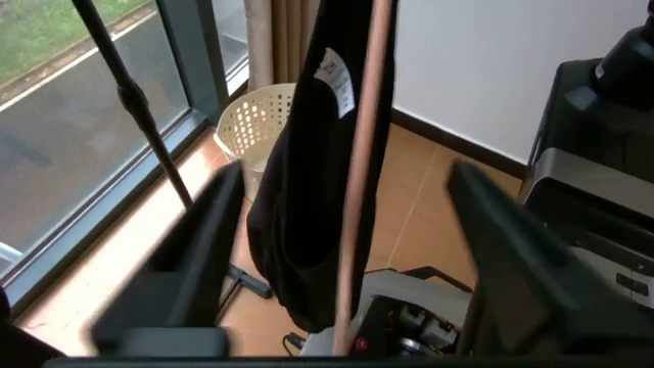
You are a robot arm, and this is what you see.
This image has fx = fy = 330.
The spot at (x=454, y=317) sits 0.915 meters from the camera.
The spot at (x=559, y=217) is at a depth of 0.379 meters.
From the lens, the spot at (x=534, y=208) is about 0.388 meters away.
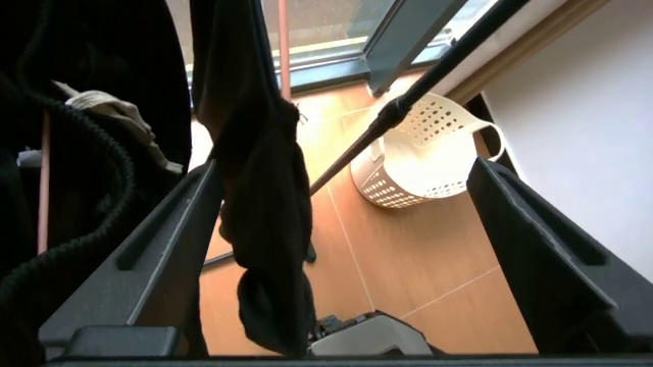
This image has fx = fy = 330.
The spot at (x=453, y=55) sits 0.333 meters from the camera.
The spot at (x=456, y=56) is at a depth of 0.332 meters.
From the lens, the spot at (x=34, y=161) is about 0.180 meters away.
